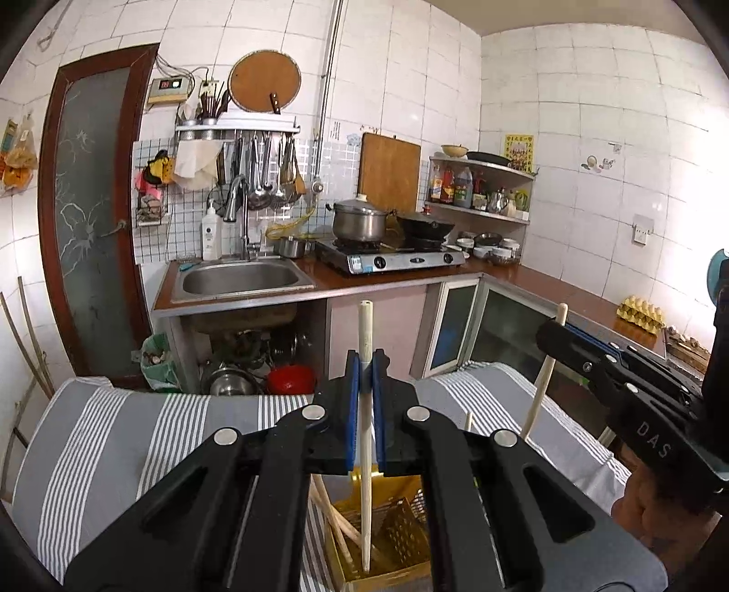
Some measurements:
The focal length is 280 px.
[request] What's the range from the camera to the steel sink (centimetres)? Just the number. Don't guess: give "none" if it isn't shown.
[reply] 103.0
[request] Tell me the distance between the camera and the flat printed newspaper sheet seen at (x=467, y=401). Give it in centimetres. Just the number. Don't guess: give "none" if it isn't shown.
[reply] none
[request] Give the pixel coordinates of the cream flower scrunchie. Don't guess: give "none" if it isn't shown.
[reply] none
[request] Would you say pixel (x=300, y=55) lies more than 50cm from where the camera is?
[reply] Yes.
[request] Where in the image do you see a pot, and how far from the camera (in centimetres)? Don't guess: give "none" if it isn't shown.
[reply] (x=360, y=221), 118.4cm
